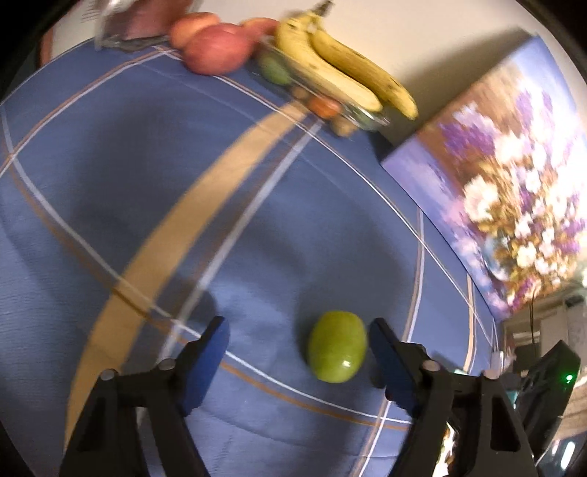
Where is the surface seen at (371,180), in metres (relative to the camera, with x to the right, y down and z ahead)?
(0.092, -0.095, 0.256)

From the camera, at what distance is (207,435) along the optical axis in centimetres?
10.1

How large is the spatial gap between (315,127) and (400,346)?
24.6 cm

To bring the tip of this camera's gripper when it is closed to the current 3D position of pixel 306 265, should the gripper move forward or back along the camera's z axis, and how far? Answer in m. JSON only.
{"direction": "forward", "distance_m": 0.043}

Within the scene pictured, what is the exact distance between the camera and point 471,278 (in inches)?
14.79

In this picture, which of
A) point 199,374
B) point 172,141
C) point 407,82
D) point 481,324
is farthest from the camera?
point 481,324

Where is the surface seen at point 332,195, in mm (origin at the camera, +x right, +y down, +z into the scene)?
(35, -61, 211)

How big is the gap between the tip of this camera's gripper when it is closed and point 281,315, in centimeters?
2.5

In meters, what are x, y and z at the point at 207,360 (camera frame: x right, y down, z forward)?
(-0.034, 0.039, 0.075)

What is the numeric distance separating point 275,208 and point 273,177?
3.1cm

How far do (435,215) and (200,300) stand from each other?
0.352 m

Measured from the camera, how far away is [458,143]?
0.721 feet

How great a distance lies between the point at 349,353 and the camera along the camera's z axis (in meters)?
0.134

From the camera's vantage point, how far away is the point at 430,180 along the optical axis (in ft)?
0.904

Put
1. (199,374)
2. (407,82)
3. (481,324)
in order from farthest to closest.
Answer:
(481,324) → (407,82) → (199,374)

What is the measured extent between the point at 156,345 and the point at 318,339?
4.00 inches

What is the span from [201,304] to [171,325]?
24mm

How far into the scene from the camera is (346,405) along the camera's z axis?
156 millimetres

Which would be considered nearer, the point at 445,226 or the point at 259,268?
the point at 259,268

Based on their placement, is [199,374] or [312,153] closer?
[199,374]

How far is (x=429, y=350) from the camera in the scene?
22.9 centimetres

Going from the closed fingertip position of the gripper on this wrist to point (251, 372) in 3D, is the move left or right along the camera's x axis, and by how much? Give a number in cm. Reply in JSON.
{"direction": "left", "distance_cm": 2.9}

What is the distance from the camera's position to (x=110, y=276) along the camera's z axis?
0.101 metres

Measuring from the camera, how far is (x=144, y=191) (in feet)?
0.410

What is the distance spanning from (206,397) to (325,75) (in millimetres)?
313

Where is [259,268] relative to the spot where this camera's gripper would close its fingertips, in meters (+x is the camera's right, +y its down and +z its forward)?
(-0.026, -0.028, 0.023)
